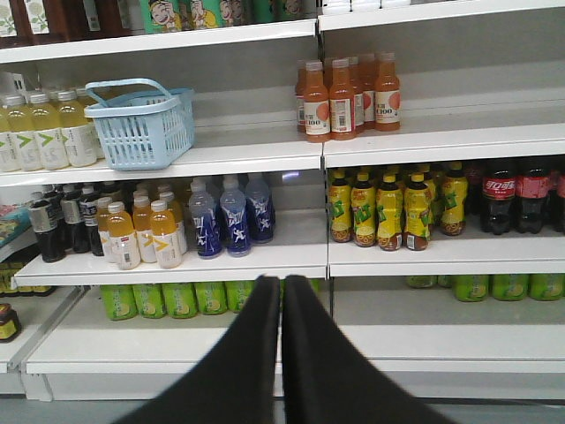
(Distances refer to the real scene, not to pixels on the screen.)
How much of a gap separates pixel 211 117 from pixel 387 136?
0.567 m

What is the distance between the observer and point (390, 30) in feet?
4.064

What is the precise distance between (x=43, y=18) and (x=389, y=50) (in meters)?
0.897

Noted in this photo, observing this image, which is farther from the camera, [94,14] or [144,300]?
[144,300]

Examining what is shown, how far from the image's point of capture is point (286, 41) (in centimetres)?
127.4

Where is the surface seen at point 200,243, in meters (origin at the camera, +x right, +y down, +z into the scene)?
(-0.228, 0.124, 1.216)

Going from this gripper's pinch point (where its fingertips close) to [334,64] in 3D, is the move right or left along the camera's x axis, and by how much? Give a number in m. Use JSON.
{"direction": "right", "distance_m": 0.126}

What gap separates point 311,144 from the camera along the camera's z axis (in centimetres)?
112.1

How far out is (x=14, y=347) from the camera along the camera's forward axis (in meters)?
1.344

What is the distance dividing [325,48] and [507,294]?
35.54 inches

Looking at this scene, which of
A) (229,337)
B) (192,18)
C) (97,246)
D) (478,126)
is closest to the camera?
(229,337)

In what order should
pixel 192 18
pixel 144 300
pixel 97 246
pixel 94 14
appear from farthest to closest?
pixel 144 300, pixel 97 246, pixel 94 14, pixel 192 18

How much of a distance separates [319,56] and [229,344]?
1.283 m

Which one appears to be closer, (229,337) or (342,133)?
(229,337)

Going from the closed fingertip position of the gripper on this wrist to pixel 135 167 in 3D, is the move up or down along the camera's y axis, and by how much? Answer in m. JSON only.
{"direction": "up", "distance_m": 0.105}

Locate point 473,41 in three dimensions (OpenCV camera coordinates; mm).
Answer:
(531, -437, 1224)

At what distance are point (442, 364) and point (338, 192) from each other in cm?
51.7

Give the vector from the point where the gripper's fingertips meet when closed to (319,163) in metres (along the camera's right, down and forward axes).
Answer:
(0.085, -0.112, 0.898)

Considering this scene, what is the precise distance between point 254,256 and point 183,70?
0.612m

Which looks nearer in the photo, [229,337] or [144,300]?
[229,337]

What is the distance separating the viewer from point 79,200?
49.72 inches

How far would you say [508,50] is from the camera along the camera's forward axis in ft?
4.005

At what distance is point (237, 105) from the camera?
1356mm

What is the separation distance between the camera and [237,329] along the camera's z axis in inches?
3.48

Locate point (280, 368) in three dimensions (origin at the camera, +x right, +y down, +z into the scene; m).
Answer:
(-0.001, 0.040, 0.104)

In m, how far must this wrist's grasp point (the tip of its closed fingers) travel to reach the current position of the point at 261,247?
1.144

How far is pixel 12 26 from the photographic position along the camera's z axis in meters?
1.024
